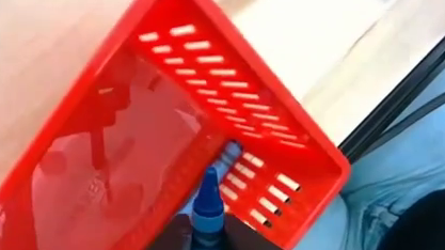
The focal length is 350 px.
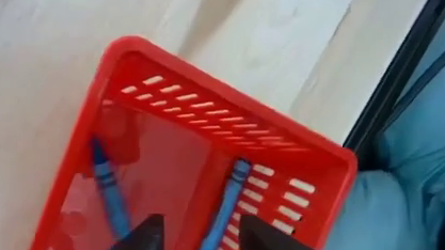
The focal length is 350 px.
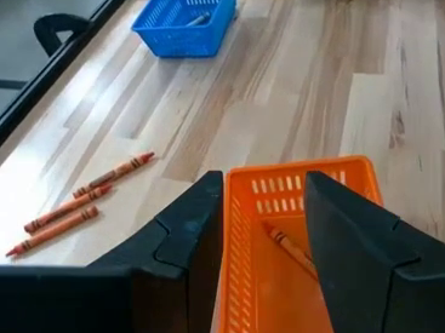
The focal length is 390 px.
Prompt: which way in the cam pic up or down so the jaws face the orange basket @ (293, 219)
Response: down

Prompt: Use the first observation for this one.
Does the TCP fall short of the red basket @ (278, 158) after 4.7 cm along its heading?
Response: yes

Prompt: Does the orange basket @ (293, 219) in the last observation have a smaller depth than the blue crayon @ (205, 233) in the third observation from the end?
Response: no

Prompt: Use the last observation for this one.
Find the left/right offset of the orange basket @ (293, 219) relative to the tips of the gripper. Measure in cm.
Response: right: 4.1 cm

